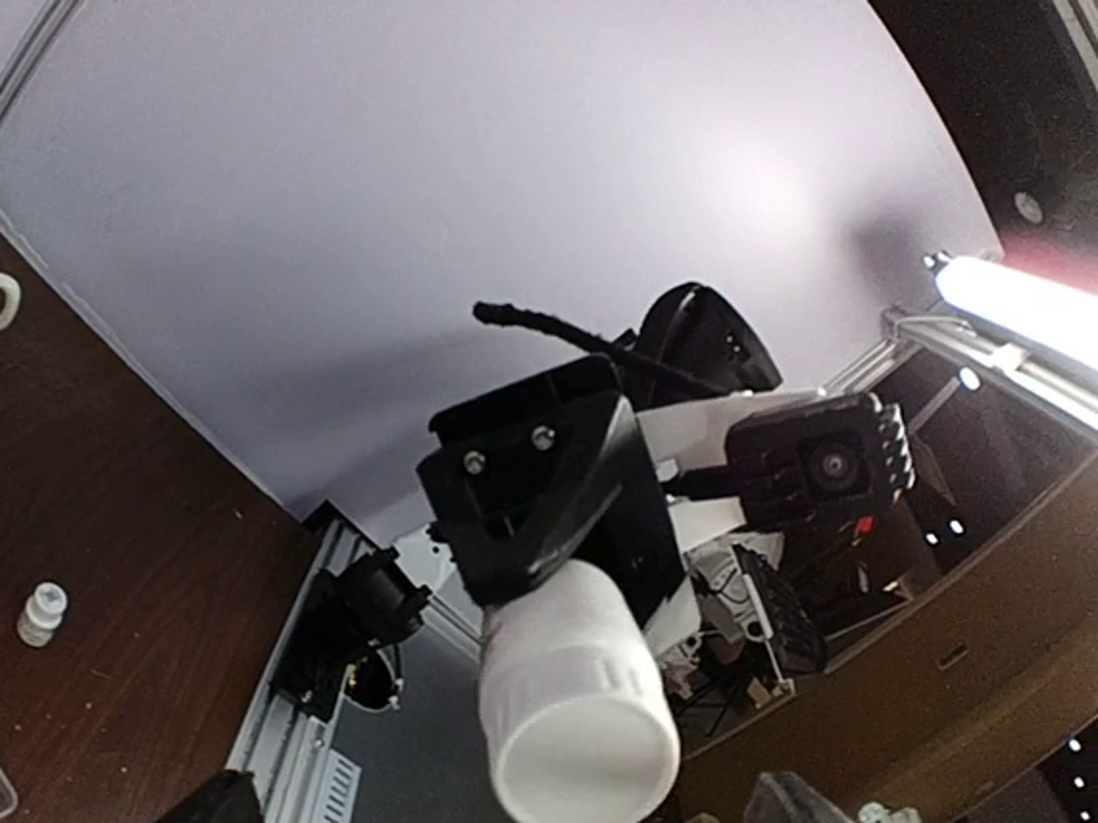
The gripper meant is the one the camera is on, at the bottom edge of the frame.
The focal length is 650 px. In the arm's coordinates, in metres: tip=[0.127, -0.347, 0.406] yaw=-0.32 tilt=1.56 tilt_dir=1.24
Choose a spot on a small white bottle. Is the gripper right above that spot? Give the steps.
Small white bottle: pixel (41, 620)
Spot straight below the gripper: (507, 816)
Error right in the image ≈ -0.112 m
Error up in the image ≈ 0.235 m
Image right, in the arm's axes = (cos(yaw), sin(yaw)) = (cos(-0.32), sin(-0.32)) = (0.949, -0.315)
Image up, in the arm's axes = (-sin(yaw), cos(yaw)) = (0.315, 0.949)
Move = error right · image right + error up · image up = -0.112 · (0.949, -0.315) + 0.235 · (0.315, 0.949) = (-0.032, 0.258) m
Goal = tip + move = (0.127, -0.347) + (-0.032, 0.258) = (0.095, -0.089) m
Length of the move = √((-0.032)² + 0.258²) = 0.260 m
Lined up (within 0.02 m)? 0.260 ≥ 0.02, so no
